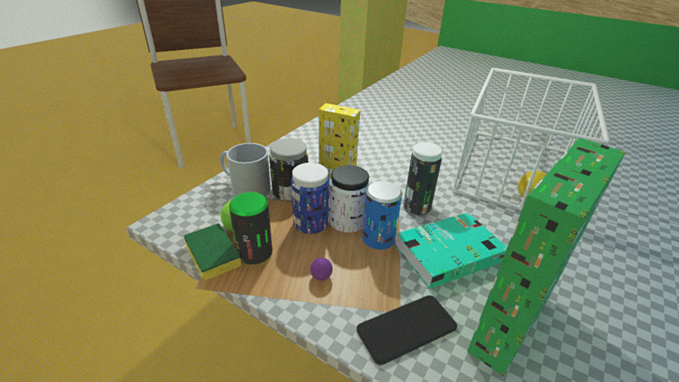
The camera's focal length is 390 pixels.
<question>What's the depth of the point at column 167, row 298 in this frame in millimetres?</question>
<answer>1400 millimeters</answer>
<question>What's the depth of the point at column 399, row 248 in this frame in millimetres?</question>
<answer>750 millimeters</answer>
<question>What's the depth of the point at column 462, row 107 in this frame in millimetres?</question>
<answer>1341 millimeters</answer>
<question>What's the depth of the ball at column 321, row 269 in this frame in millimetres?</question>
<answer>659 millimeters</answer>
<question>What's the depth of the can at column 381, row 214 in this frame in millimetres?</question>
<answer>695 millimeters</answer>
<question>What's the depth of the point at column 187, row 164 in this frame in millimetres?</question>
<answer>2144 millimeters</answer>
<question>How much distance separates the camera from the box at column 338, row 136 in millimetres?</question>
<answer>878 millimeters</answer>
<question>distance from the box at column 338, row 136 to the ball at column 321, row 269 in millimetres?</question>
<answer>338 millimeters</answer>
